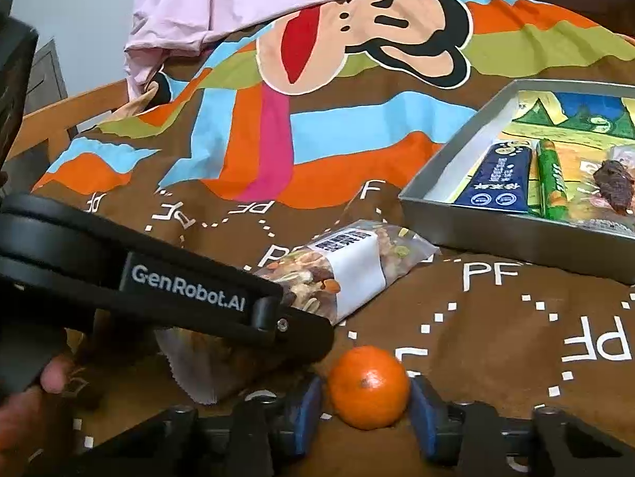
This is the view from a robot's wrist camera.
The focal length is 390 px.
Q1. Before I do anything, I need to know how wide the orange ball located at [367, 381] is. Use centimetres. Round it.
A1. 3

Q2. How much distance lies between the orange ball located at [367, 381] and the grey tray located at [625, 259], point to point (centimetres)? Round it.
A2. 14

Q3. What's the range from the camera to the grey tray (centimetres)? Round it.
A3. 16

Q4. Looking at this photo, what's the depth of the orange ball located at [367, 381] (centimetres)? Round it.
A4. 12

